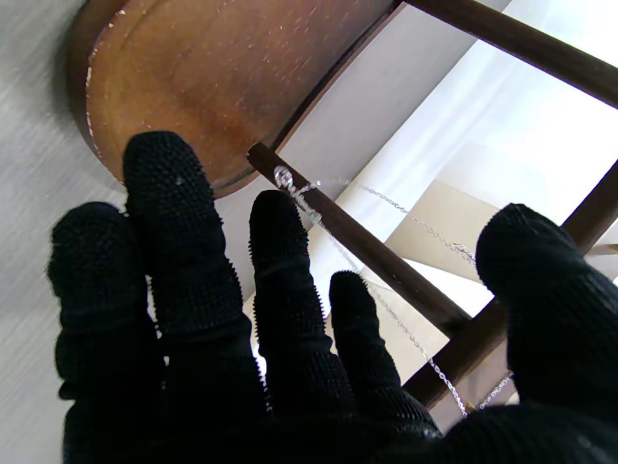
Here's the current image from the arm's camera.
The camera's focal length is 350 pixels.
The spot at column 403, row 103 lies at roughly 36.9cm from the camera.
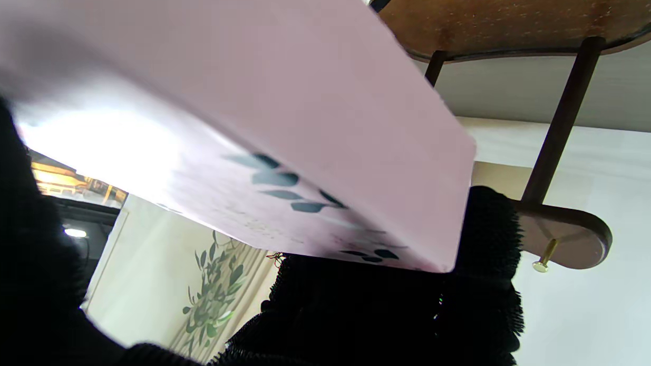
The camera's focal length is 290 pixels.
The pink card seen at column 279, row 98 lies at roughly 5.0cm from the camera.
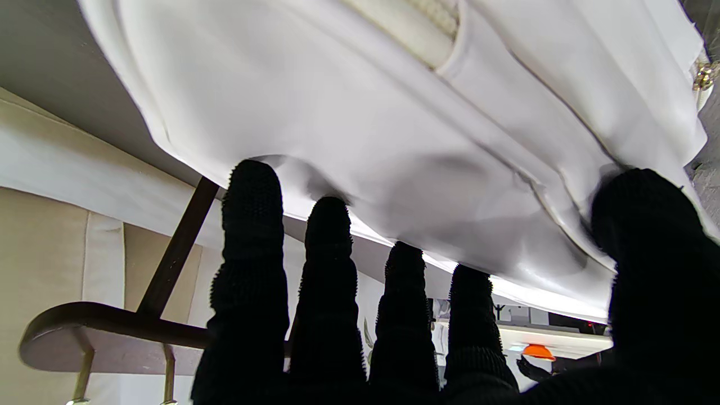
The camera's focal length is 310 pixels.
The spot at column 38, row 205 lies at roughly 29.9cm from the camera.
